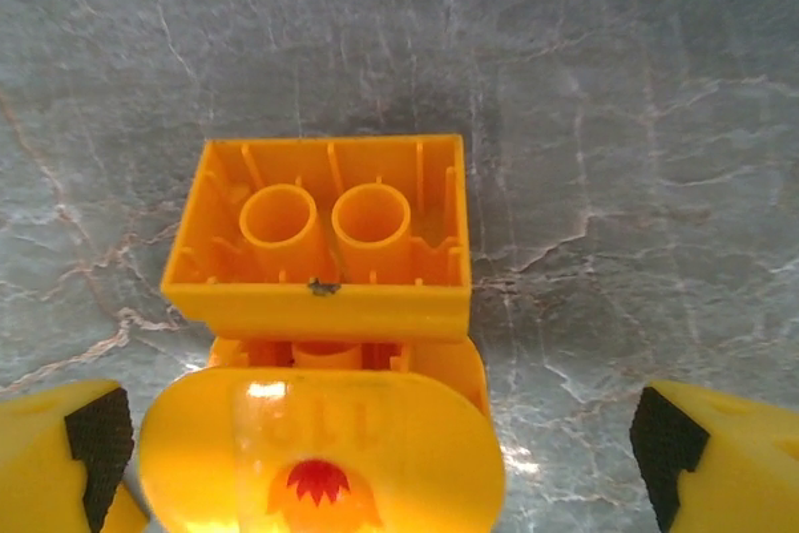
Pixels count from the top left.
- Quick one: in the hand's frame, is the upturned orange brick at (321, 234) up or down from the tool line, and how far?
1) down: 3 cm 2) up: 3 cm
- 2
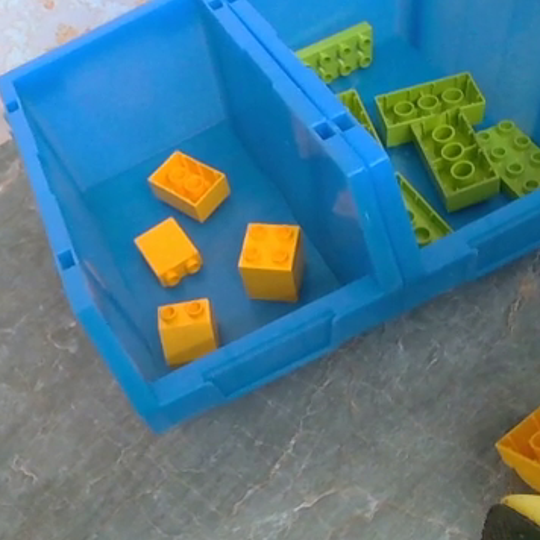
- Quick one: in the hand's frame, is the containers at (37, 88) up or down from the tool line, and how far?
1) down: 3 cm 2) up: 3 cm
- 2
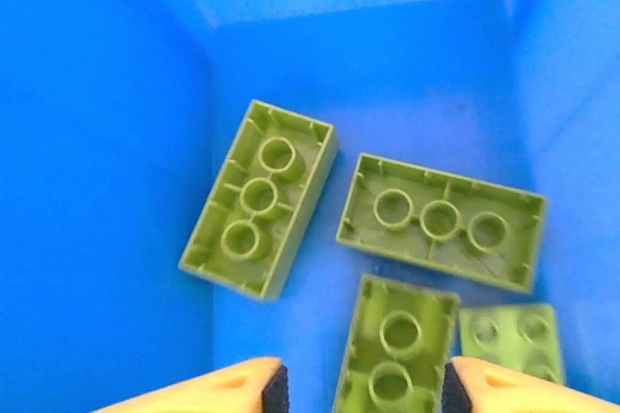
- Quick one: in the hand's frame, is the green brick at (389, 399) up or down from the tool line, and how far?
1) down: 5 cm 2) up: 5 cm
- 1
